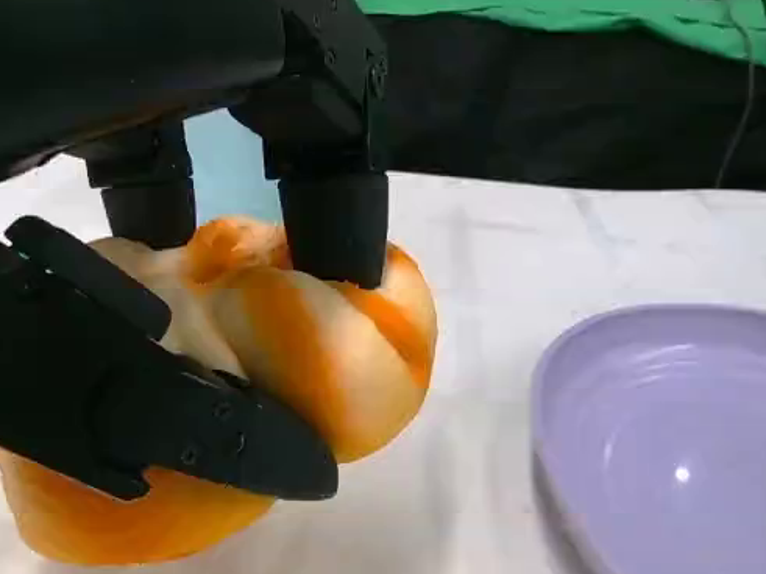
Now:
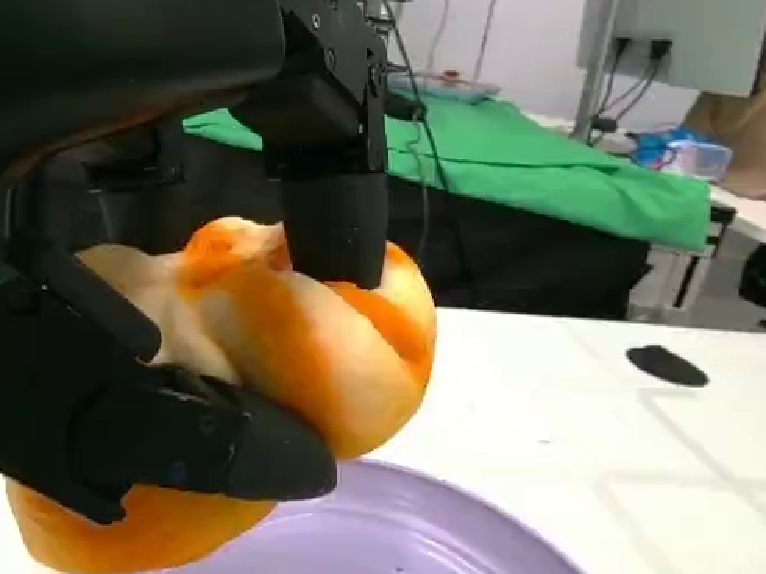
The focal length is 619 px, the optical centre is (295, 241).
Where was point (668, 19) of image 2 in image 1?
out of view
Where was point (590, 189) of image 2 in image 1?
out of view
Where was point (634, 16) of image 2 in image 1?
out of view
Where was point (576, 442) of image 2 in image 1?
out of view
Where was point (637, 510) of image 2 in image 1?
out of view
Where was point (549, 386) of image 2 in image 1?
out of view
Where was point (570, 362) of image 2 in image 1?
out of view
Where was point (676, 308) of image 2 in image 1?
out of view
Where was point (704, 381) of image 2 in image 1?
out of view
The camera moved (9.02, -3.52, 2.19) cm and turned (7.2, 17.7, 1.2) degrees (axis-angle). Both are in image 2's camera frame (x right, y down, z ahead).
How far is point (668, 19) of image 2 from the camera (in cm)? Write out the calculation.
In image 1: out of view, so can't triangulate
Depth ≈ 106.4 cm
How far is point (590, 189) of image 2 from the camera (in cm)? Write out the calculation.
In image 1: out of view, so can't triangulate
Depth ≈ 68.6 cm
